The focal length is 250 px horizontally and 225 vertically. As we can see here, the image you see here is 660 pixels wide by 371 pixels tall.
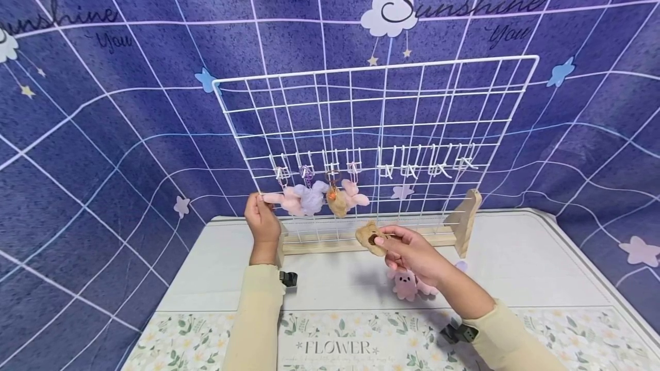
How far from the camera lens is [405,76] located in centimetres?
40.2

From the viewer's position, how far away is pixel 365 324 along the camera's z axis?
1.636ft

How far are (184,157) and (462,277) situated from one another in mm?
645

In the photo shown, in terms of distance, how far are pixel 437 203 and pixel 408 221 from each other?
10.6 centimetres

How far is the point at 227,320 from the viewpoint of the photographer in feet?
1.73

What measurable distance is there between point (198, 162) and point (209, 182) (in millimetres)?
77

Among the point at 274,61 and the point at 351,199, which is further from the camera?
the point at 351,199

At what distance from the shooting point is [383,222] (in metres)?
0.73

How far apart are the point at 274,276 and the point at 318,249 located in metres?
0.18

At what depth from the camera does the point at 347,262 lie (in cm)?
61.3

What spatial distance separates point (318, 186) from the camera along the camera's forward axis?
47.9 cm

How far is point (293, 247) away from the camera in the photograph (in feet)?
2.10

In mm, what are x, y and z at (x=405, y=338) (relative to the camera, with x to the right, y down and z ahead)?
(132, 327, 472)

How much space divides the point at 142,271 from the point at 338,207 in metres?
0.43

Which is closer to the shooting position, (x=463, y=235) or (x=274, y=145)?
(x=274, y=145)

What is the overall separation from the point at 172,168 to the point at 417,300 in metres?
0.66

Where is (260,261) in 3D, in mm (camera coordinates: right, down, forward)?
(-150, 167, 485)

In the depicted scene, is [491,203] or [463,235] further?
[491,203]

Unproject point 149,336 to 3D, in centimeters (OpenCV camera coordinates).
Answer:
(-39.1, 35.1, 51.3)

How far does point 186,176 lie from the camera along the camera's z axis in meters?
0.64

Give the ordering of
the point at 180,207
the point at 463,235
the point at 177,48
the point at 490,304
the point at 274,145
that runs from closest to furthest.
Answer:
the point at 490,304
the point at 177,48
the point at 274,145
the point at 463,235
the point at 180,207

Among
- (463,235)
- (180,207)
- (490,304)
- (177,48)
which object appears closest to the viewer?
(490,304)

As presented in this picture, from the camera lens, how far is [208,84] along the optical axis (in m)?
0.45
